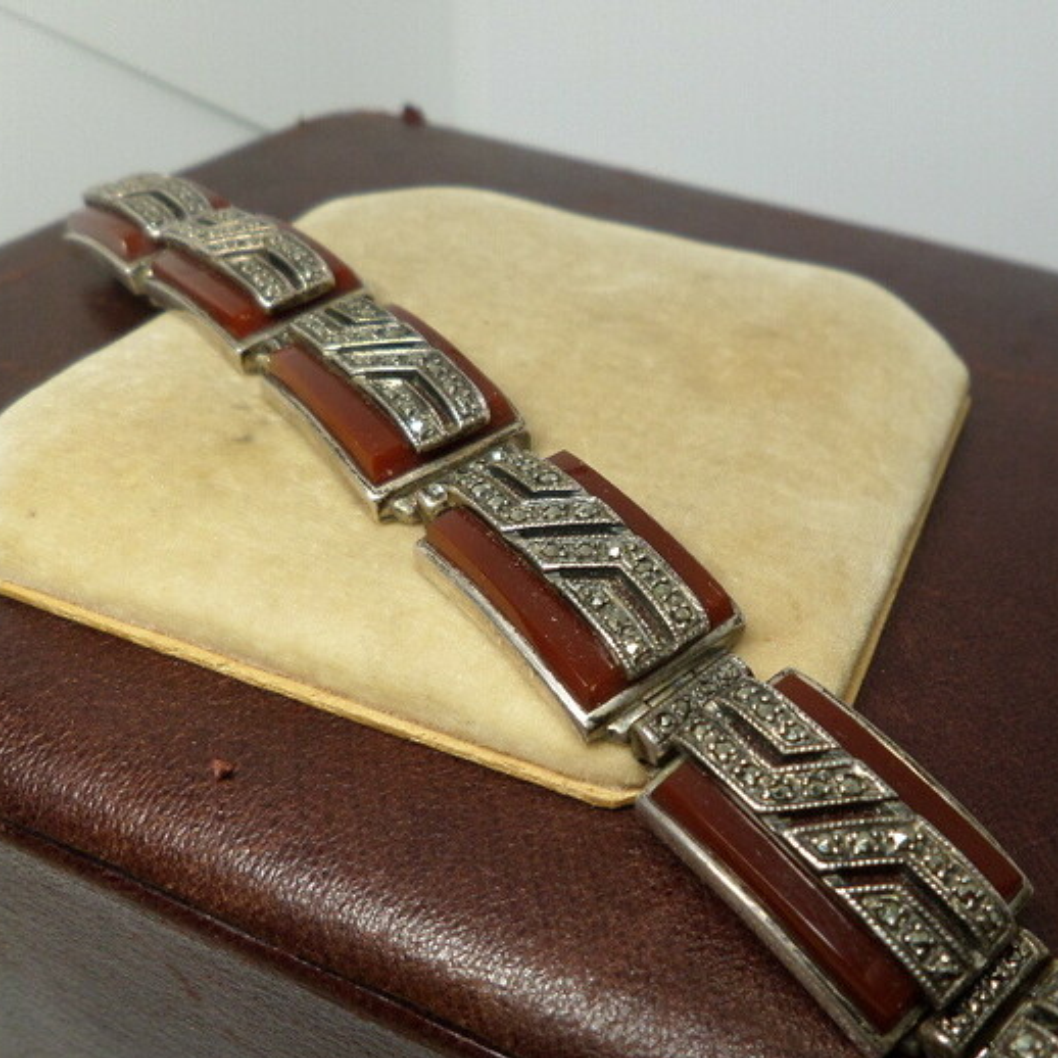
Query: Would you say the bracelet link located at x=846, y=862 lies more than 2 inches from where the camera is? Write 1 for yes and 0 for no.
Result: 1
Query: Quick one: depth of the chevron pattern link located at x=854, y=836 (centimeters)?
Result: 8.5 centimeters
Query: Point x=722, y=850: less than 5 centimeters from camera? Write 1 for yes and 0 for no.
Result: 0
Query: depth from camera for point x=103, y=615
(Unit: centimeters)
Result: 9.6 centimeters
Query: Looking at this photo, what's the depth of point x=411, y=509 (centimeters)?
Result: 10.0 centimeters
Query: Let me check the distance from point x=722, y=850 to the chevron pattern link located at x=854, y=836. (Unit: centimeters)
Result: 0.7 centimeters
